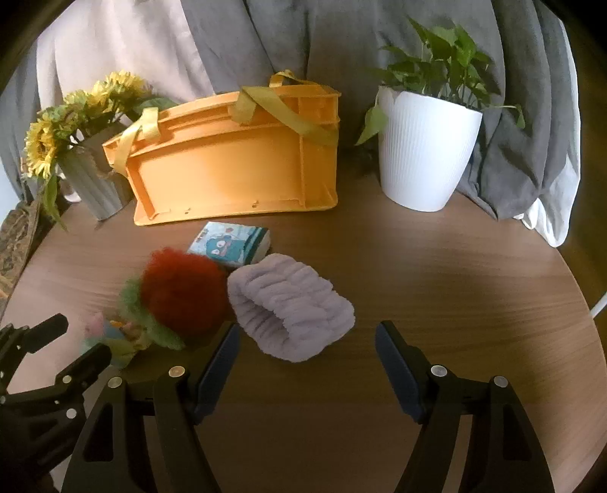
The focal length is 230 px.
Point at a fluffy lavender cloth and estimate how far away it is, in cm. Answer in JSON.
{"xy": [291, 310], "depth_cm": 13.0}
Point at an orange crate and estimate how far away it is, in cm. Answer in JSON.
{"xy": [209, 165], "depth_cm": 22.8}
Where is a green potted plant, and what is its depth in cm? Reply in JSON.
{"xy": [433, 100], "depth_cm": 16.7}
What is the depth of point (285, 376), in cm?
15.1
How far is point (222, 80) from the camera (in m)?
0.334
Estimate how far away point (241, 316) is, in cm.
16.1
